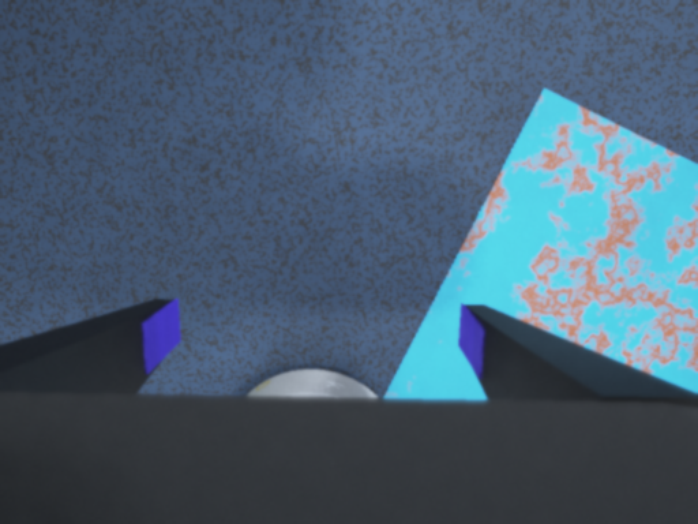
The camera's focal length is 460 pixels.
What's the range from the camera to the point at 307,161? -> 20.1 cm
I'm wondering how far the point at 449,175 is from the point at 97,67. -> 15.6 cm
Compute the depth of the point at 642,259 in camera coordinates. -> 21.0 cm
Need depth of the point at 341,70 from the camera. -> 19.2 cm
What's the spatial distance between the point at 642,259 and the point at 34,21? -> 28.1 cm
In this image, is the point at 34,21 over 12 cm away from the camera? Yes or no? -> yes
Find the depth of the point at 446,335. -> 21.9 cm
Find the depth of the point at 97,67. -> 19.2 cm
